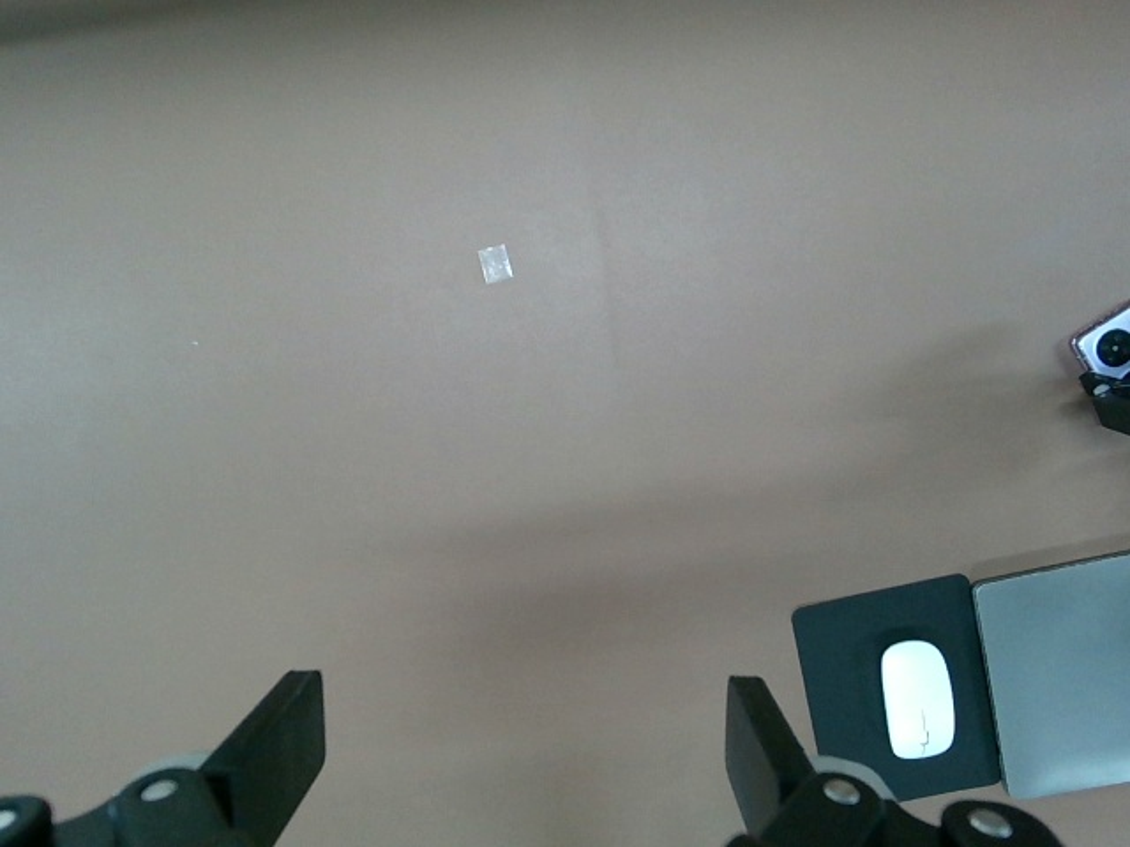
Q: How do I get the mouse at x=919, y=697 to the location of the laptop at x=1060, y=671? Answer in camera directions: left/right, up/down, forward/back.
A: 12.8 centimeters right, then 2.4 centimeters up, then 0.1 centimeters back
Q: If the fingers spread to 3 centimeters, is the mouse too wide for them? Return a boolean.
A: true
